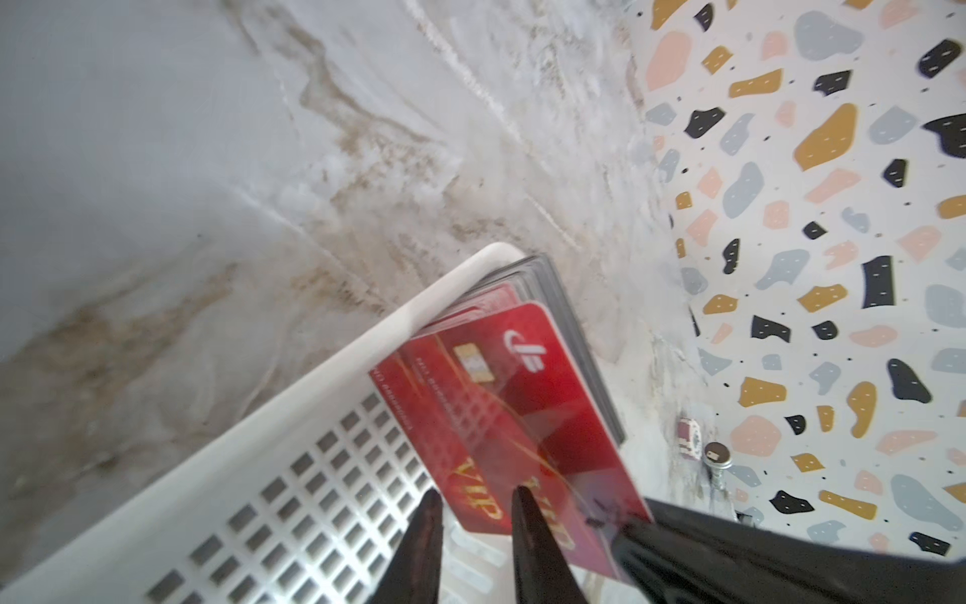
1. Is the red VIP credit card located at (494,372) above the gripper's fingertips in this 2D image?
Yes.
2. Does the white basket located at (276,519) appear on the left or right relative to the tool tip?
Left.
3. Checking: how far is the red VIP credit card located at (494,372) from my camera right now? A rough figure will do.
3 inches.
